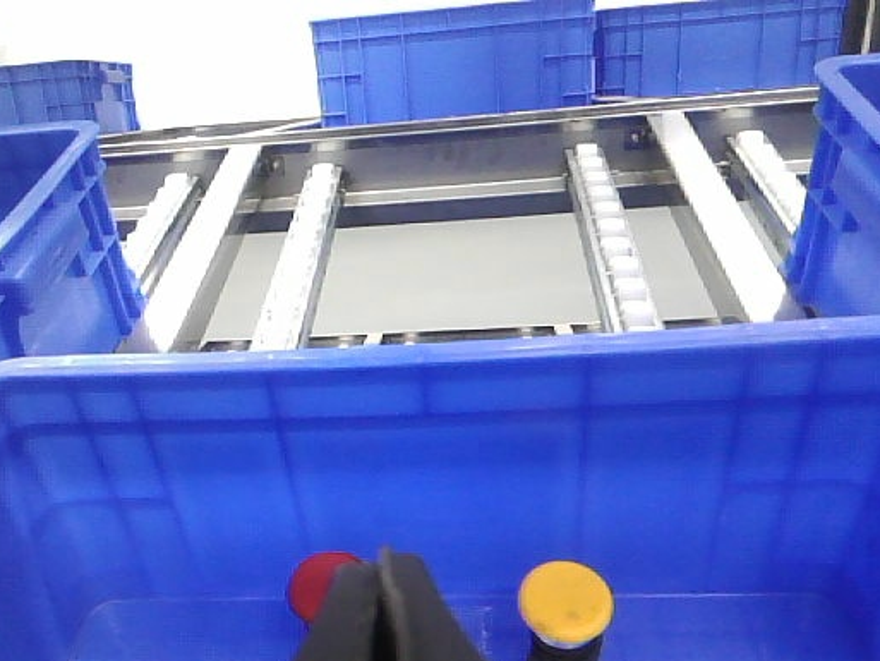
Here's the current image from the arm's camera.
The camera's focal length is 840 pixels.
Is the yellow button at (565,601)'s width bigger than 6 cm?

no

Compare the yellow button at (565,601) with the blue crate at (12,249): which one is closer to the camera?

yellow button

